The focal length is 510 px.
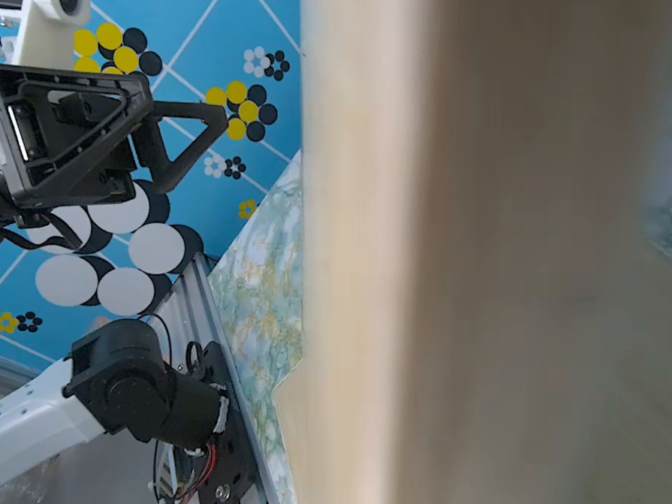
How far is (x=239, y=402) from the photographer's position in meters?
0.485

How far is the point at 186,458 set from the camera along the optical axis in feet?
1.615

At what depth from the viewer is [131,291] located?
2.433ft

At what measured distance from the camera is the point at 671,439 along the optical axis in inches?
8.91

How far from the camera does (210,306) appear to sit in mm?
623

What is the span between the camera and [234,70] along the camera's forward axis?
0.670 metres

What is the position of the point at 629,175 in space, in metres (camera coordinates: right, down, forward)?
(0.033, -0.008, 0.058)

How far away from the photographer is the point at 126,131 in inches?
11.04

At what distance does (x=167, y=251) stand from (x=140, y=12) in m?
0.293

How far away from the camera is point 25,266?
0.679 metres

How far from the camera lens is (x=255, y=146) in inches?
28.32

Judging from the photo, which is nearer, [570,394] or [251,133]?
[570,394]

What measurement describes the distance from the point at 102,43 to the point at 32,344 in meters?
0.407

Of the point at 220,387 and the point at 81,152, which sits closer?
the point at 81,152

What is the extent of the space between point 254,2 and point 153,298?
1.349 ft

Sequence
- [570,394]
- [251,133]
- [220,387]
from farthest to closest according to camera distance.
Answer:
1. [251,133]
2. [220,387]
3. [570,394]

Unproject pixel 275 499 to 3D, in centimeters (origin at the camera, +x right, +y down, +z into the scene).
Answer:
(-4.7, 18.3, 38.9)

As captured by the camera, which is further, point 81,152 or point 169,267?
point 169,267

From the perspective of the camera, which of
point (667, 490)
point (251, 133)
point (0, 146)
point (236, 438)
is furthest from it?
point (251, 133)

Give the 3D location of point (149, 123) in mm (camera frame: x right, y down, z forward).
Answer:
(-112, -72, 308)

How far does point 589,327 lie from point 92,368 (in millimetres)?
427

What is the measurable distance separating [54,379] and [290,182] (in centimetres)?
33.3

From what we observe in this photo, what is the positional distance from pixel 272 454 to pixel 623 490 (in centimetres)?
26.8
